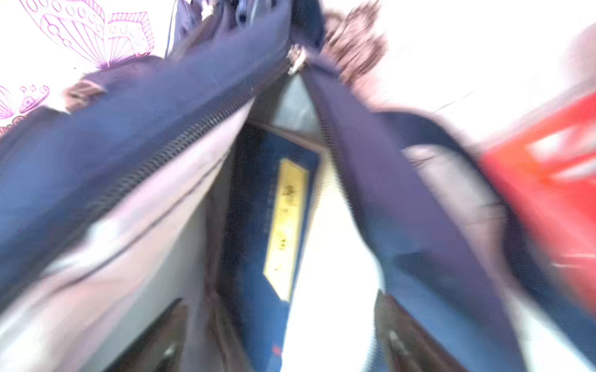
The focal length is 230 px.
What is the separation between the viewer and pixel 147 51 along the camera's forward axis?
424mm

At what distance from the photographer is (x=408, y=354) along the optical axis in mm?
80

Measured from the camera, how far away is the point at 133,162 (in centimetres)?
7.7

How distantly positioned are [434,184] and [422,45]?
85 mm

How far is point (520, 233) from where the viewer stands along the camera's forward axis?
0.130 metres

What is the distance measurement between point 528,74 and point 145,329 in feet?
0.658

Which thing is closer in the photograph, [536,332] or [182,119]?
[182,119]

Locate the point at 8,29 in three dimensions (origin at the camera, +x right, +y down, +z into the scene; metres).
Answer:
(-0.437, -0.220, 0.316)

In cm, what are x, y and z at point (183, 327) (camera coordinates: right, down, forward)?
(-4.6, 5.2, 9.2)

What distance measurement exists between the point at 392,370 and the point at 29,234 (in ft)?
0.405

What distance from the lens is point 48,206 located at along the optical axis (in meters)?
0.064

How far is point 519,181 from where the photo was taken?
0.417 feet

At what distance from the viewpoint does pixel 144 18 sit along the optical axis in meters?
0.382

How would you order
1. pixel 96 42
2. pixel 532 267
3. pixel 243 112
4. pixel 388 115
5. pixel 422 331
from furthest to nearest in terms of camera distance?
pixel 96 42 → pixel 388 115 → pixel 532 267 → pixel 243 112 → pixel 422 331

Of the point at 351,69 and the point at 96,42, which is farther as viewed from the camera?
the point at 96,42

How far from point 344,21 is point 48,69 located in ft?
1.690

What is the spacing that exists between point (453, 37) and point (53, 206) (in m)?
0.206

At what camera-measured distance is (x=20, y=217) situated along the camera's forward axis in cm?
6.0

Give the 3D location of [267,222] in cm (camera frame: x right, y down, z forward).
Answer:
(-2.6, 2.8, 19.6)

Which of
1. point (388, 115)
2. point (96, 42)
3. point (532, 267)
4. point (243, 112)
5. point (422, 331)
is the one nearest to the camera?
point (422, 331)

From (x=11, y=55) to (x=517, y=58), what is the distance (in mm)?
629

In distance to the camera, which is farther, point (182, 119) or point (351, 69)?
point (351, 69)

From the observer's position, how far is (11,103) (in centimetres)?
39.1
